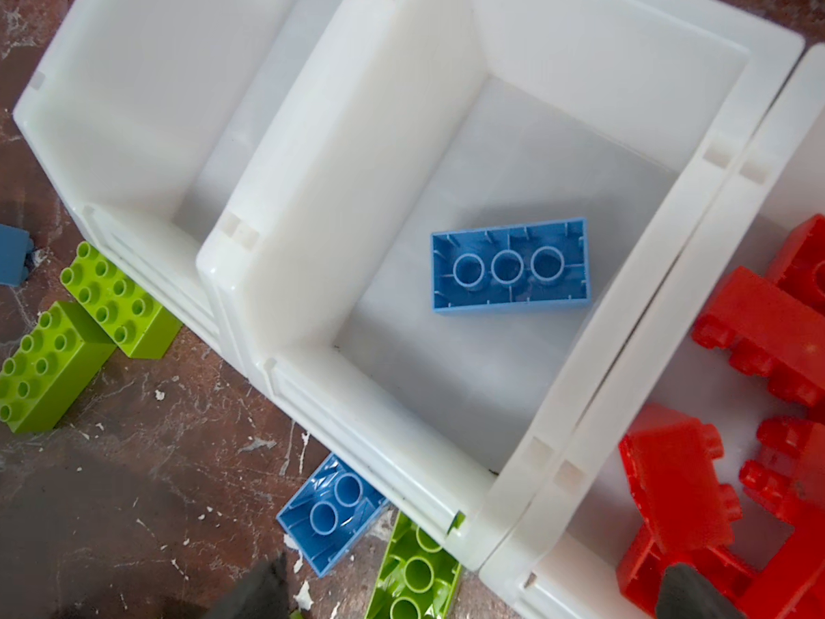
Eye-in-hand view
If I tell you to grab whichever is farther left in the image, which do you take, the green lego at pixel (x=67, y=349) or the blue lego at pixel (x=335, y=506)?
Answer: the green lego
Scanning the photo from the right edge inward, does the green brick at pixel (x=139, y=324) show up earlier than the blue lego at pixel (x=335, y=506)?
Answer: no
With respect to the green brick at pixel (x=139, y=324), does a leftward slide of the gripper in the camera image move it away from it or toward it?
Answer: toward it
